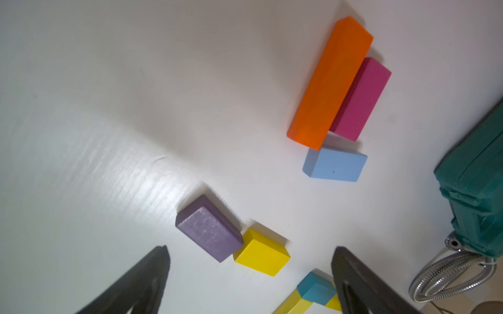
what length is the purple block at x=201, y=221 Answer: 6.0 centimeters.
I'd like to know the width of the orange bar. Answer: 3.1 centimeters.
How wide does the light blue block at x=331, y=162 measure? Answer: 2.9 centimeters.
Tell me which of the orange bar and the light blue block at x=331, y=162 sits nearer to the lens. Answer: The orange bar.
distance from camera to the purple block at x=201, y=221? Answer: 14.4 centimeters.
